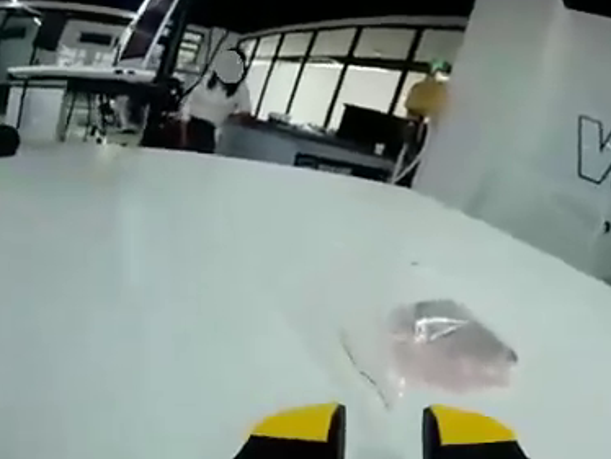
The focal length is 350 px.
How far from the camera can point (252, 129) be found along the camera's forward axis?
2.269m

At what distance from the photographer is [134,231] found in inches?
10.42

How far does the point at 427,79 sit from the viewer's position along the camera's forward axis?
7.938 ft

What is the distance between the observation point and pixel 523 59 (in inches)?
80.85

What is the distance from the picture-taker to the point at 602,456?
10.9 cm

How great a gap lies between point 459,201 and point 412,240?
7.663ft

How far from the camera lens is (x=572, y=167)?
194.1cm

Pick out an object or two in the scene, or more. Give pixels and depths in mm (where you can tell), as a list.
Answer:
- white table [126, 332]: 154 mm
- small clear resealable bag [445, 343]
- lettered wall [598, 152]: 1774 mm

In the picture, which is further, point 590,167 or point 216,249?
point 590,167

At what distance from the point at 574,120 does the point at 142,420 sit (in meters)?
2.867

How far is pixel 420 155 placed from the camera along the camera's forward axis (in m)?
2.609

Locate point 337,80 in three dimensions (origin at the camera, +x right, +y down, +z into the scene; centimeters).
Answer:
(36.7, -205.4, 443.5)

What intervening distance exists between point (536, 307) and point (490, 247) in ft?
0.871

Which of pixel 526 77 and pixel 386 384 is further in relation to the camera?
pixel 526 77

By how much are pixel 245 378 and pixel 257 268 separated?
4.65 inches

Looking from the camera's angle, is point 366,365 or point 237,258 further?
point 237,258

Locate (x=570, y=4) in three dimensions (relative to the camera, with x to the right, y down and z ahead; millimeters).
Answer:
(2071, -2004, 1776)

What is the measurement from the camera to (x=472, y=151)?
242.3cm
